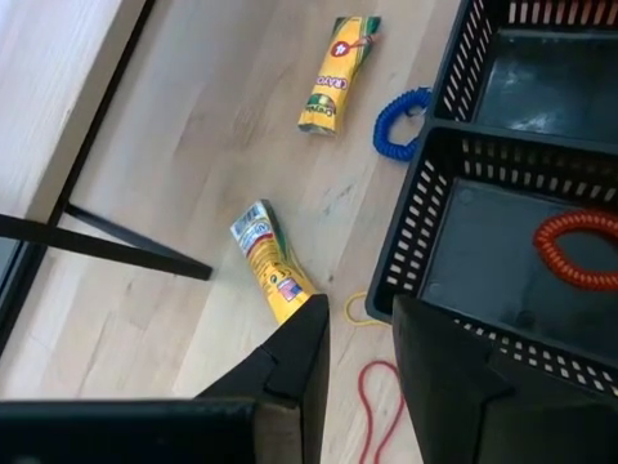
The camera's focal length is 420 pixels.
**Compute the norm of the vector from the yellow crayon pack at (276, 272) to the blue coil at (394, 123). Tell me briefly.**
Best guess: 135 millimetres.

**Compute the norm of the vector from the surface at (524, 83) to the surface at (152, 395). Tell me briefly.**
Best guess: 352 millimetres.

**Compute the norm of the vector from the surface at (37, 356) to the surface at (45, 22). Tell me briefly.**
Best guess: 303 millimetres.

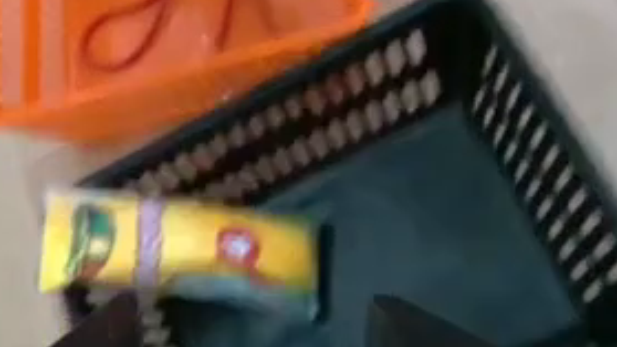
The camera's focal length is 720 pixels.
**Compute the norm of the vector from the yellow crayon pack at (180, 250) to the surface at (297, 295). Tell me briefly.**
Best guess: 43 millimetres.

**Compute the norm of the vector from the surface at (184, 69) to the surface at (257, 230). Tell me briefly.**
Best guess: 57 millimetres.

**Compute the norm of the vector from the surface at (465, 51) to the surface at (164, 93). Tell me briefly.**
Best guess: 98 millimetres.

